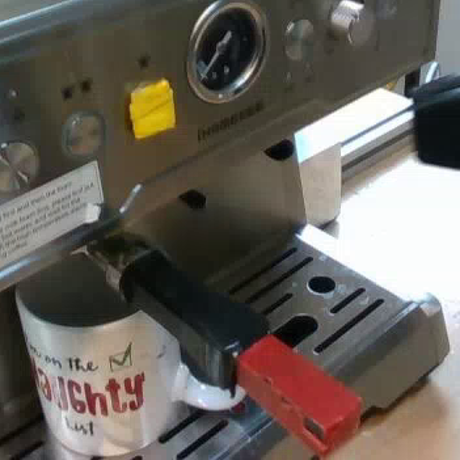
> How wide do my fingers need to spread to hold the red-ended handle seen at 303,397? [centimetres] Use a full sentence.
The estimated width of the red-ended handle seen at 303,397 is 2.4 cm.
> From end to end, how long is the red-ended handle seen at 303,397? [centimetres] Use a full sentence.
The physical length of the red-ended handle seen at 303,397 comes to roughly 4.9 cm.
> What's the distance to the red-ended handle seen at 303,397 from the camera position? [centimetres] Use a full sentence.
The depth of the red-ended handle seen at 303,397 is 28.2 cm.
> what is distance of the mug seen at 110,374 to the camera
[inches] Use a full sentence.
The estimated depth of the mug seen at 110,374 from the camera is 15.8 in.
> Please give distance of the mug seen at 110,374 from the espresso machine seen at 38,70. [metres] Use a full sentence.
The mug seen at 110,374 and the espresso machine seen at 38,70 are 0.191 m apart.
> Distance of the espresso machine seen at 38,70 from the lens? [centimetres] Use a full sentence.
Looking through the camera, the espresso machine seen at 38,70 is about 26.8 cm away.
